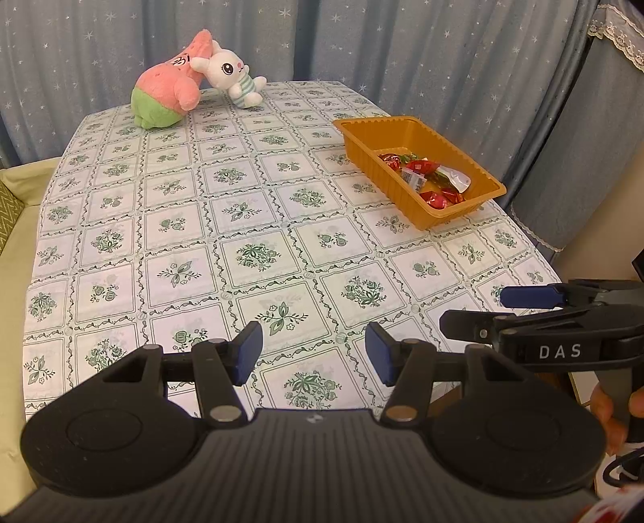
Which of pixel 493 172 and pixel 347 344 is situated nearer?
pixel 347 344

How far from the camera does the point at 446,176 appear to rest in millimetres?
496

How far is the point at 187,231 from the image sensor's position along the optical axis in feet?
1.246

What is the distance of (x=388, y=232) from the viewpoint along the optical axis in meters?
0.423

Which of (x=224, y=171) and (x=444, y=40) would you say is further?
(x=444, y=40)

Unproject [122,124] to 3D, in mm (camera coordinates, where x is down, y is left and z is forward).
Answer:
(-309, 457, 560)

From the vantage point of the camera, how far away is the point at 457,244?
0.428 metres

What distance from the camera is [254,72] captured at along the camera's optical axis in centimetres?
78.9

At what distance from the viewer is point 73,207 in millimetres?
375

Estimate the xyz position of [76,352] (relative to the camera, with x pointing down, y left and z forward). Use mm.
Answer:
(109, 264, 243)

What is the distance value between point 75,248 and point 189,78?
0.402m

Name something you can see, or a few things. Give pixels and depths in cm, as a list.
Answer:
- orange tray [407,128]: 58.1 cm
- white bunny plush [234,75]: 56.0 cm

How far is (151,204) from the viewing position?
40.3 cm

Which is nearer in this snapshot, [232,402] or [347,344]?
[232,402]

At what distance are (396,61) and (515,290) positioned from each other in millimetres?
973

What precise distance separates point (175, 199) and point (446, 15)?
1016mm

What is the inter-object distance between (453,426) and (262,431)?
41 millimetres

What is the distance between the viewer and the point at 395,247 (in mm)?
406
